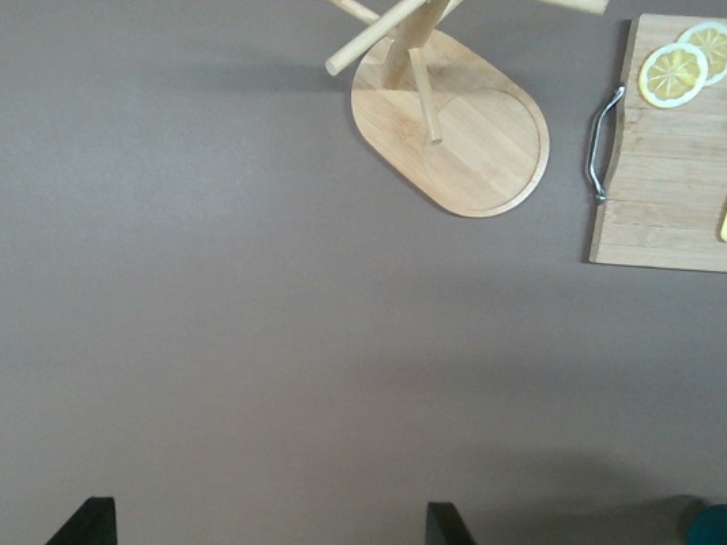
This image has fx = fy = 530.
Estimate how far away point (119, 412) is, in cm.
62.0
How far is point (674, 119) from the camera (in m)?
0.521
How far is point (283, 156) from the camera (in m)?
0.556
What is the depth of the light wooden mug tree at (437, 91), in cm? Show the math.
Actual size: about 13.8 cm
Opposite edges: (367, 140), (482, 60)
Size in pixels = sqrt((482 - 367)^2 + (140 - 60)^2) = 140 px
Depth = focal length * actual size / size in pixels = 530 * 13.8 / 140 = 52.2 cm
